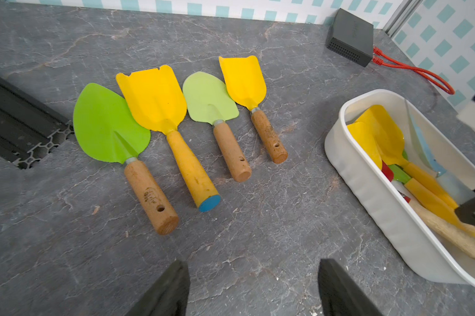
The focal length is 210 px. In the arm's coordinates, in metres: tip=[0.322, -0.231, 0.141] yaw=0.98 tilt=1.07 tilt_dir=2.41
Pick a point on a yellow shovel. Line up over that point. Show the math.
Yellow shovel: at (152, 90)
Going straight down, the gripper lands at: (218, 287)
Error right in the image ≈ -0.108 m
Error up in the image ≈ 0.210 m
Image right, in the arm's axes = (cos(yaw), sin(yaw)) = (cos(0.98), sin(0.98)) = (0.557, 0.830)
Image up, in the arm's axes = (-sin(yaw), cos(yaw)) = (-0.830, 0.557)
Move = error right × image right + error up × image up = -0.108 × (0.557, 0.830) + 0.210 × (-0.830, 0.557) = (-0.234, 0.027) m
Goal = tip + move = (0.322, -0.231) + (-0.234, 0.027) = (0.088, -0.204) m
Distance to move = √((-0.234)² + 0.027²) = 0.236 m
Already lined up (within 0.02 m)? 0.236 ≥ 0.02, so no
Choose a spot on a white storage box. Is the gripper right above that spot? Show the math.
White storage box: at (432, 257)
Going straight down, the gripper lands at: (218, 287)
Error right in the image ≈ 0.219 m
Error up in the image ≈ 0.025 m
Image right, in the arm's axes = (cos(yaw), sin(yaw)) = (cos(0.98), sin(0.98)) = (0.557, 0.830)
Image up, in the arm's axes = (-sin(yaw), cos(yaw)) = (-0.830, 0.557)
Move = error right × image right + error up × image up = 0.219 × (0.557, 0.830) + 0.025 × (-0.830, 0.557) = (0.101, 0.196) m
Goal = tip + move = (0.322, -0.231) + (0.101, 0.196) = (0.423, -0.035) m
Distance to move = √(0.101² + 0.196²) = 0.220 m
Lined up (within 0.02 m)? 0.220 ≥ 0.02, so no
